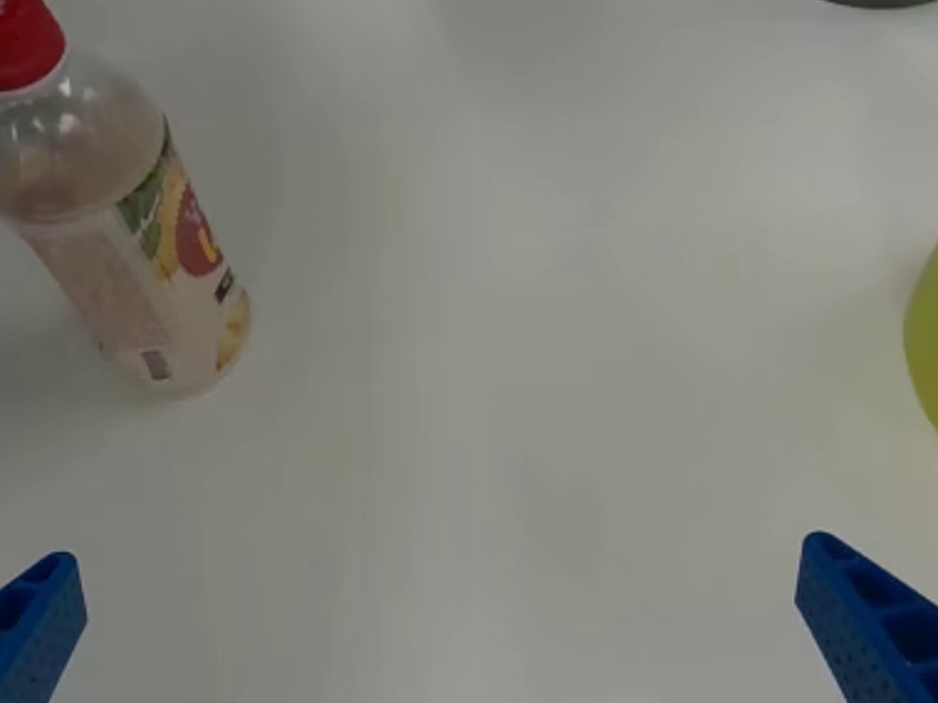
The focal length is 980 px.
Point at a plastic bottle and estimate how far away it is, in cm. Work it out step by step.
Position in the image: (102, 226)
Edge pixels: (15, 234), (165, 118)
Apparent size = sqrt((165 - 15)^2 + (234 - 118)^2) = 190 px
True size ≈ 6.6 cm
Depth = focal length * true size / apparent size = 980 * 6.6 / 190 = 34.0 cm
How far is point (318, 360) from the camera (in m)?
0.450
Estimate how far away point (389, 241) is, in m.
0.483
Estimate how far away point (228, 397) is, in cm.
44.1
